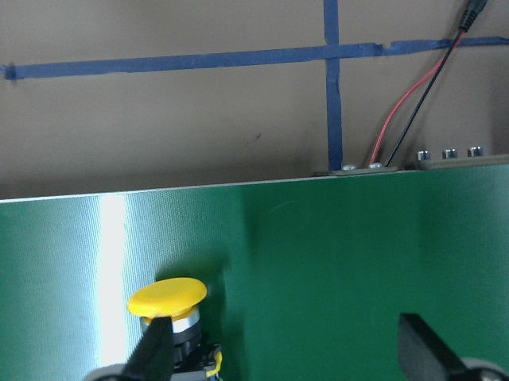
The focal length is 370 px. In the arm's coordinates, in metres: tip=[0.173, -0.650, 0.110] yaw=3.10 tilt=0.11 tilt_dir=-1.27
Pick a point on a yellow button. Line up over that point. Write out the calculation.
Yellow button: pixel (172, 297)
Where the gripper would land: (281, 298)
Offset right in the picture ≈ -0.057 m
Offset up in the picture ≈ 0.005 m
Picture right, in the arm's axes = (cos(yaw), sin(yaw)) = (cos(3.10), sin(3.10)) = (-0.999, 0.042)
Picture up, in the arm's axes = (-sin(yaw), cos(yaw)) = (-0.042, -0.999)
Move = offset right * picture right + offset up * picture up = -0.057 * (-0.999, 0.042) + 0.005 * (-0.042, -0.999) = (0.057, -0.007) m
Target = tip + move = (0.173, -0.650) + (0.057, -0.007) = (0.230, -0.657) m
Length of the move = sqrt(0.057^2 + (-0.007)^2) = 0.057 m
Lined up before moving (within 0.02 m)? 0.057 >= 0.02, so no
